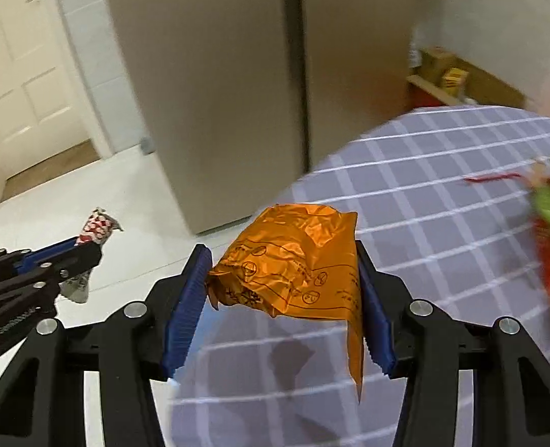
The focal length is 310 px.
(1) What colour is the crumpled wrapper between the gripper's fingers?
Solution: Shiny orange
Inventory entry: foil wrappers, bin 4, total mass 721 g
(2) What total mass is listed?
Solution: The listed total mass is 721 g.
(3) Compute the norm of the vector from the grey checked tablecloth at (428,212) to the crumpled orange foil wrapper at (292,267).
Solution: 16.0 cm
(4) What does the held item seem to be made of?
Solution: It seems to be made of thin, crinkled foil or shiny plastic film.
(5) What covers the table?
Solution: A greyish-purple cloth with a pale checked pattern covers the table.
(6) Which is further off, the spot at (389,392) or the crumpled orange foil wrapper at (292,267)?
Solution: The spot at (389,392)
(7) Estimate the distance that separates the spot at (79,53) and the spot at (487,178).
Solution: 153.3 cm
